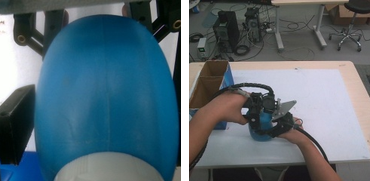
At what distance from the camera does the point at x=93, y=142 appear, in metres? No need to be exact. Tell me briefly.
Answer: The point at x=93, y=142 sits about 0.06 m away.
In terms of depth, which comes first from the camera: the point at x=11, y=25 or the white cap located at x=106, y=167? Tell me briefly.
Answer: The white cap located at x=106, y=167.
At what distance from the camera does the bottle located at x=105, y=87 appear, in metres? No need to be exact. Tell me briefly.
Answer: The depth is 0.06 m.
